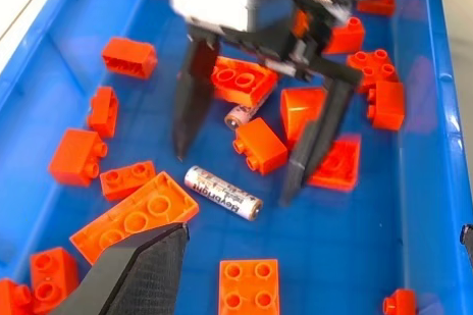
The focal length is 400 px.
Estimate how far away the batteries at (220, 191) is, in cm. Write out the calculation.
True size ≈ 4.8 cm
Edges: (186, 173), (258, 212)
Size in pixels = √((258 − 186)² + (212 − 173)²) = 82 px
Depth = focal length × true size / size in pixels = 400 × 4.8 / 82 = 23.4 cm
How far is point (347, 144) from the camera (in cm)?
24.5
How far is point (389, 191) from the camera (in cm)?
24.2
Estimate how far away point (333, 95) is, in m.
0.208
